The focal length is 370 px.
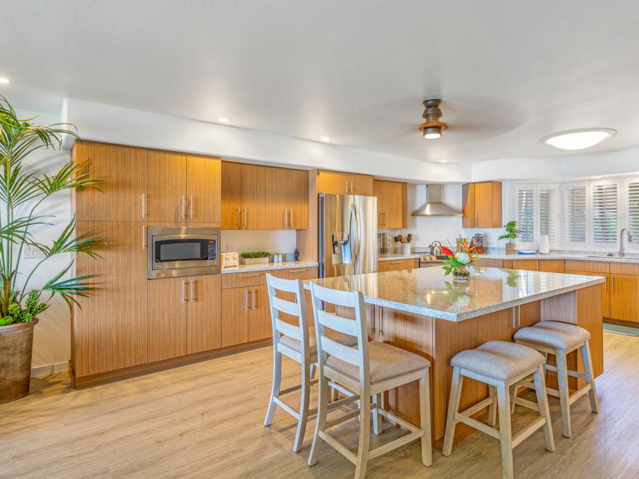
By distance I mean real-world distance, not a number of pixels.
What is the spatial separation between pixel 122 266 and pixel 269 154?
1.83m

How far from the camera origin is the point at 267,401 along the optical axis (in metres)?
2.86

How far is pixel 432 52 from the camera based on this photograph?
222cm

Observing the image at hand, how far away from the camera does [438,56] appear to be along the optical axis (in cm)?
226

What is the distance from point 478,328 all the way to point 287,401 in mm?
1493

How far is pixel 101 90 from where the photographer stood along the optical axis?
9.96 ft

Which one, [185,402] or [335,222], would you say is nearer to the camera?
[185,402]

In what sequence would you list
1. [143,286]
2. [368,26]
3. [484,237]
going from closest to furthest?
[368,26]
[143,286]
[484,237]

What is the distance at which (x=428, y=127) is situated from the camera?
3.10m

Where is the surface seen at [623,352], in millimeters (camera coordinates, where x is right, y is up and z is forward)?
(3146, -1171, 3621)

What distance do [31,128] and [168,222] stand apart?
1.20 meters

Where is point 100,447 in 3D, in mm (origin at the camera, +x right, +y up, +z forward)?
(-1304, -1247, 2353)

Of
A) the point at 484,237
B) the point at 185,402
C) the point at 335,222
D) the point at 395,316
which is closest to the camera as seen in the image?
the point at 395,316

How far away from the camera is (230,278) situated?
3.97m

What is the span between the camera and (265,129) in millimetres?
4041

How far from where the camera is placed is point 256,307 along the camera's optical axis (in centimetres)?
414

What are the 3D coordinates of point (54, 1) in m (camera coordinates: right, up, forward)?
(-1.27, 1.15, 1.92)

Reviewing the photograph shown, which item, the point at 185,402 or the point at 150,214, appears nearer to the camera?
the point at 185,402

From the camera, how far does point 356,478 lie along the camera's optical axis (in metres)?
1.79

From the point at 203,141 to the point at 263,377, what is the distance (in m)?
2.31

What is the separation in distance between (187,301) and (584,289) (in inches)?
135

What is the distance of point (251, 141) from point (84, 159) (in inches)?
59.0
